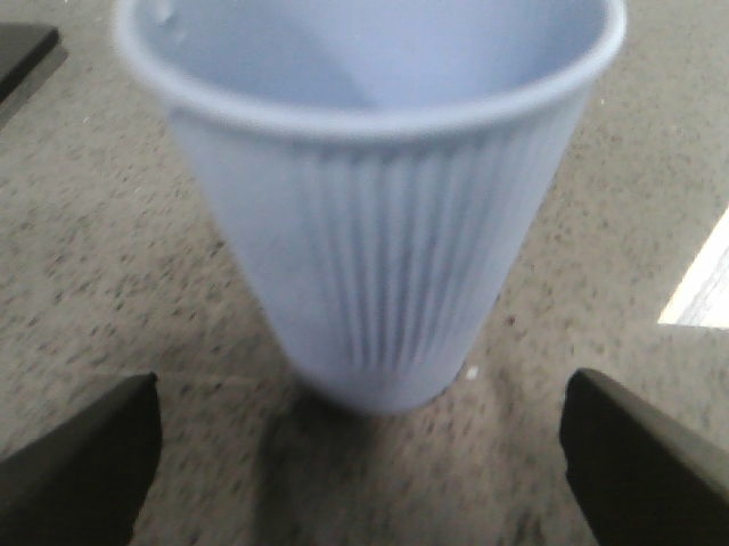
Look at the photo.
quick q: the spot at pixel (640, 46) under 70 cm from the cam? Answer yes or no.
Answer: Yes.
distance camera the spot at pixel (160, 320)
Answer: 18.0 cm.
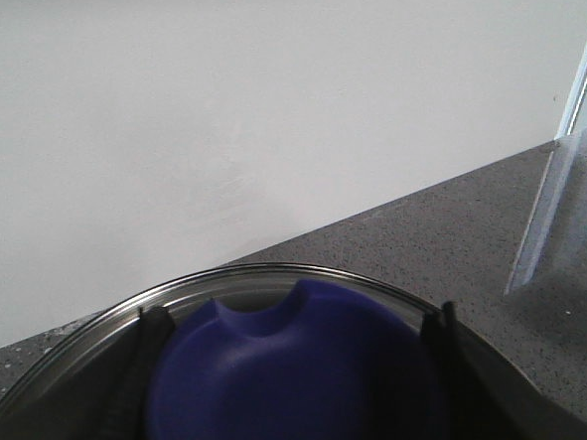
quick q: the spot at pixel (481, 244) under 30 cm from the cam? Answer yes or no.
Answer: No.
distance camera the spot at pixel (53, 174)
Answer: 32.9 cm.
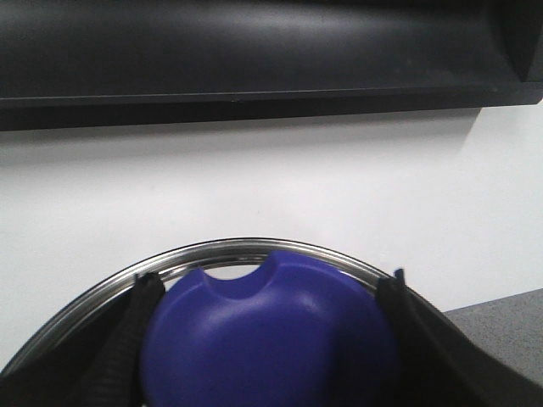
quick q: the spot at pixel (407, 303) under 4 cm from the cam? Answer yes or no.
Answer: No.
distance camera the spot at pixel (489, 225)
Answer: 55.2 cm.
